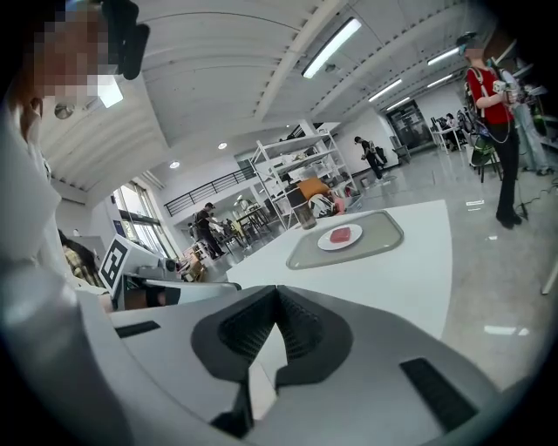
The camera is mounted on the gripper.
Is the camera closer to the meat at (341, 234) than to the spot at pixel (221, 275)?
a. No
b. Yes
b

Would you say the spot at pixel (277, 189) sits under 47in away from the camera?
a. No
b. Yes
a

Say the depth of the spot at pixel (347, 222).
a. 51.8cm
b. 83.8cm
a

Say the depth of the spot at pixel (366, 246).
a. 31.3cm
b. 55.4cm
a

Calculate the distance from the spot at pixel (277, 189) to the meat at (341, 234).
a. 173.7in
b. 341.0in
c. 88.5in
c

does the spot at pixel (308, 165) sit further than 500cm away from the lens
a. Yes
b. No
b

